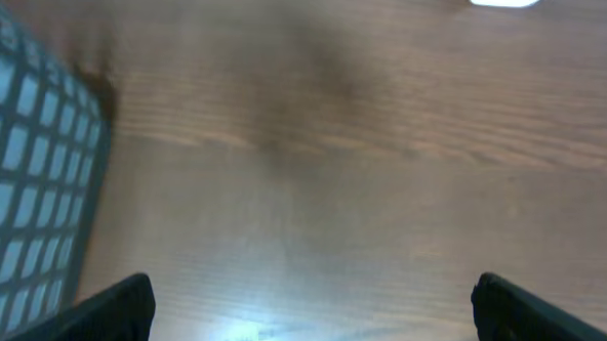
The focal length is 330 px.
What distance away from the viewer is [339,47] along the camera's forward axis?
0.397m

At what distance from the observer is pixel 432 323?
344mm

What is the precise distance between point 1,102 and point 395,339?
1.232 ft

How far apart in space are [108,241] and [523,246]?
0.448m

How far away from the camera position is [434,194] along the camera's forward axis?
14.54 inches

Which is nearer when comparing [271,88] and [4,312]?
[4,312]

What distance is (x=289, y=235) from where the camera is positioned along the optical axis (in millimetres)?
354

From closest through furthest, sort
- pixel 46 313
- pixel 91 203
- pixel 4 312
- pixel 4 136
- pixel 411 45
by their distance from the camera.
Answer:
pixel 4 136 → pixel 4 312 → pixel 46 313 → pixel 91 203 → pixel 411 45

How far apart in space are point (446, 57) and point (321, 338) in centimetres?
35.2

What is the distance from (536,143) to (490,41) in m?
0.138

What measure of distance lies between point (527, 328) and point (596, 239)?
41.8 centimetres

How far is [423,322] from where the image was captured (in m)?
0.344

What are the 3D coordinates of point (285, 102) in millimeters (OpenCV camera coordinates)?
(-20, -77, 381)

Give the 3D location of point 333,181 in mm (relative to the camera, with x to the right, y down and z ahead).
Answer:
(33, 12, 367)

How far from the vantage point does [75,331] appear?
70 mm

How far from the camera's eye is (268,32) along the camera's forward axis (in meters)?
0.397

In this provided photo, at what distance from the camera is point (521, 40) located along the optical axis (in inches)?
16.18

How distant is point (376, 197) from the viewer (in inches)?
14.40

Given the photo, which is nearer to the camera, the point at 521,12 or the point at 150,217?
the point at 150,217

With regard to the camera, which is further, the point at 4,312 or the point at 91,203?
the point at 91,203

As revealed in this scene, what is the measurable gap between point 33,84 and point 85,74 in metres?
0.175

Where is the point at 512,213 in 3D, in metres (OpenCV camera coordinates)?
(0.236, 0.049, 0.369)

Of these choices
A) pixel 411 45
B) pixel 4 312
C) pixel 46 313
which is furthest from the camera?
pixel 411 45
